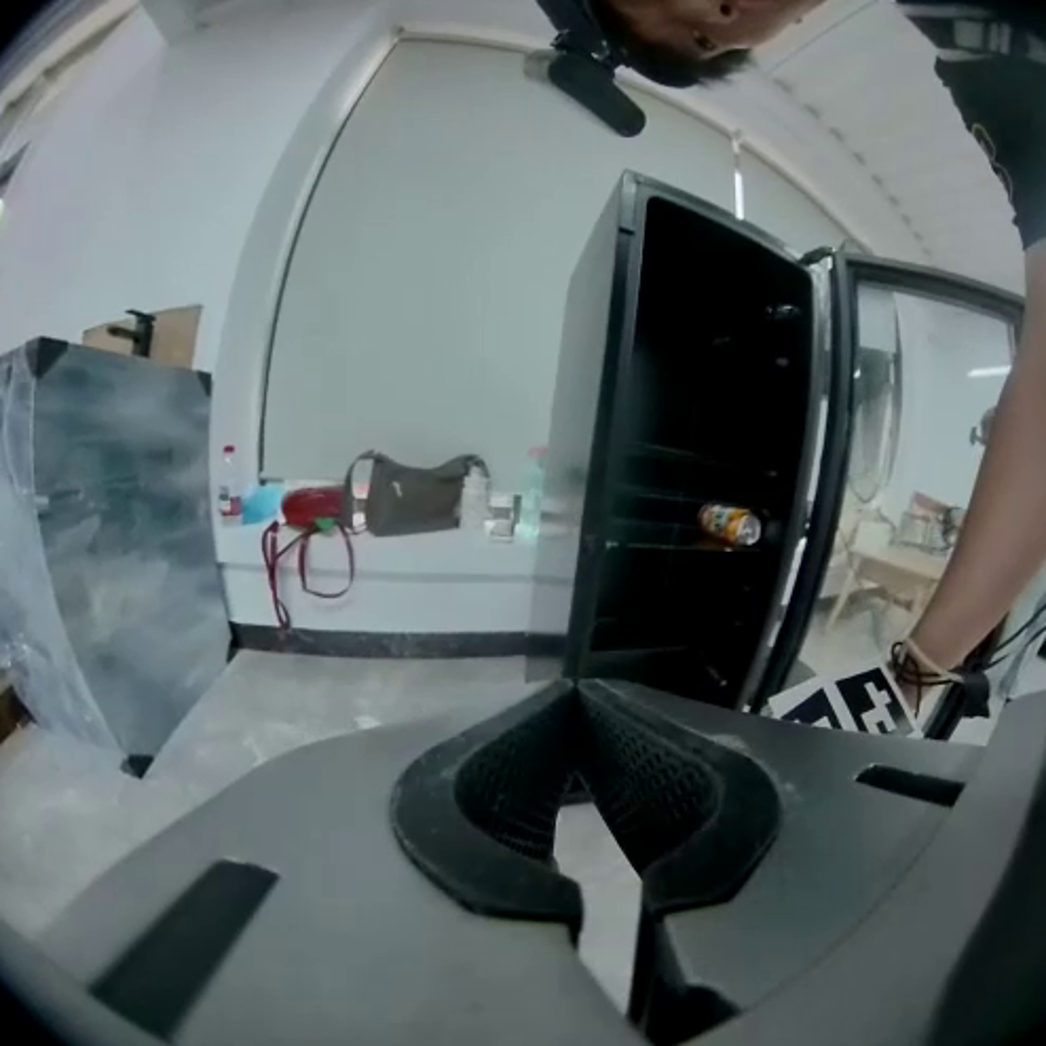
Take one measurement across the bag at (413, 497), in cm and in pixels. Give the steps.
True size ~ 18.4 cm
Edges: (413, 534), (414, 468)
Size in the image = sqrt((414 - 413)**2 + (534 - 468)**2) = 66 px
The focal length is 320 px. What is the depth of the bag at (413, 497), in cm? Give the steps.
Distance = focal length * true size / size in the image = 320 * 18.4 / 66 = 89.2 cm
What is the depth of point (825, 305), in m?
0.379
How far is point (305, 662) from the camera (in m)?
0.739
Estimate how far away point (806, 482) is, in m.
0.452
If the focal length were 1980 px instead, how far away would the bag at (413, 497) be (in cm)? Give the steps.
Distance = focal length * true size / size in the image = 1980 * 18.4 / 66 = 552.0 cm
